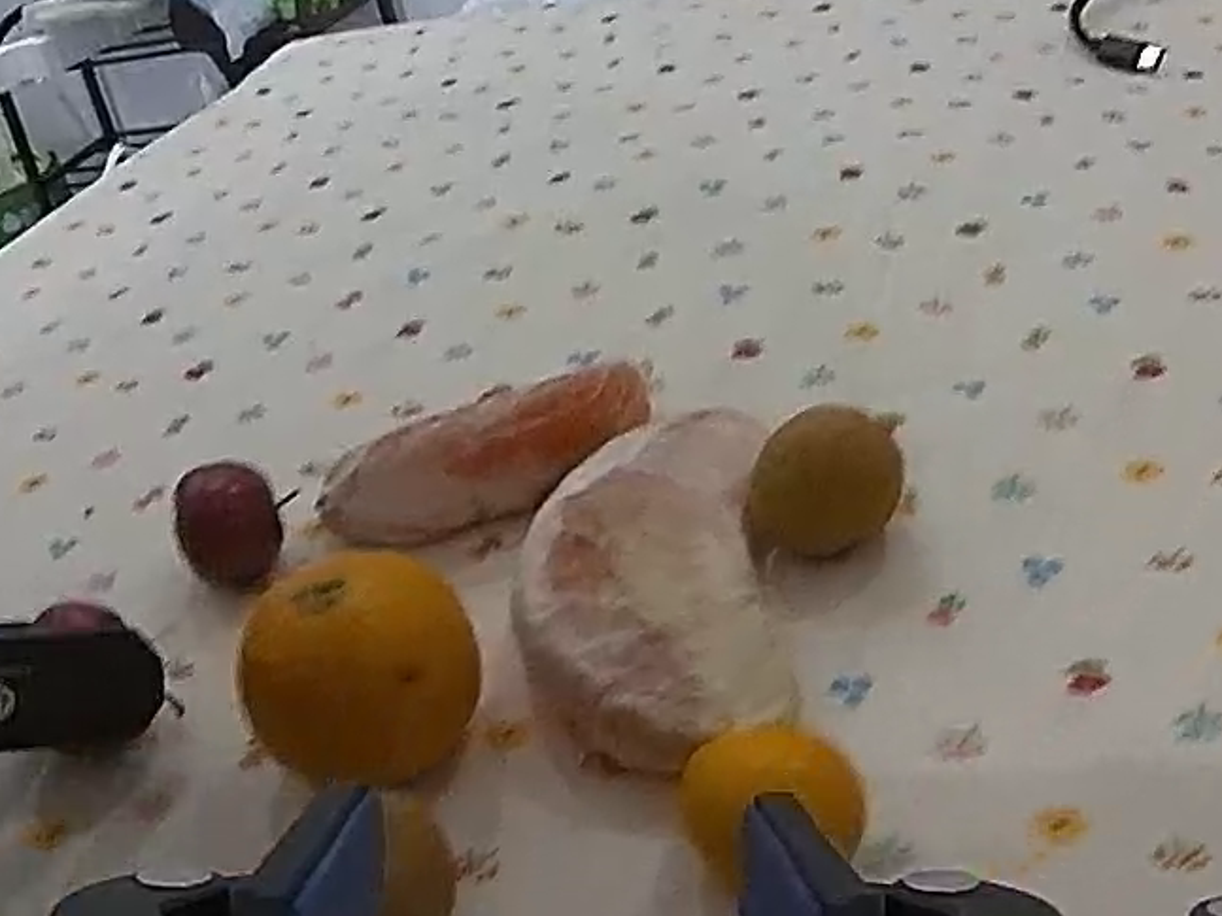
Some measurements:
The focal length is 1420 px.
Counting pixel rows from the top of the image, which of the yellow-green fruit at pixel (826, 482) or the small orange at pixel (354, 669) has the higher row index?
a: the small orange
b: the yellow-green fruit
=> a
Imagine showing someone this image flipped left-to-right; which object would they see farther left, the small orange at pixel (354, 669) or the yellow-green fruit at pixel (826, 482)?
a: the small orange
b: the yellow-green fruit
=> b
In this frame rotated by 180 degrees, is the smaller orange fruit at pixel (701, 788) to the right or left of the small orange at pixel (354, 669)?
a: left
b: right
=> a
